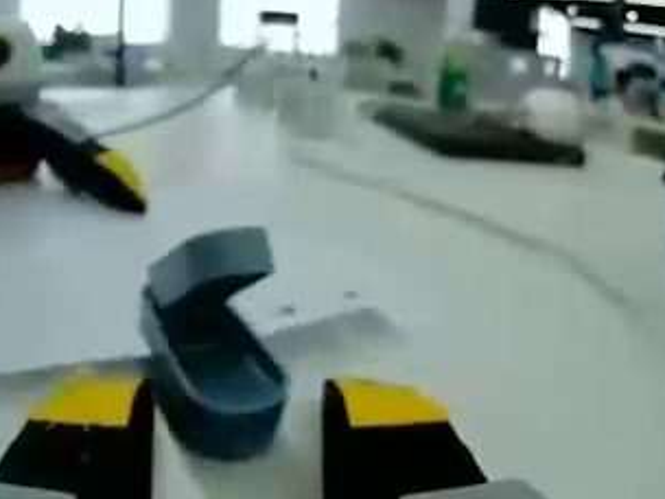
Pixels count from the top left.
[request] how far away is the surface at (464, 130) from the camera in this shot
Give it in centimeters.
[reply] It's about 58.9 centimeters away.
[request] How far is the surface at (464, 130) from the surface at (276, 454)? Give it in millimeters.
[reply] About 549 millimeters apart.
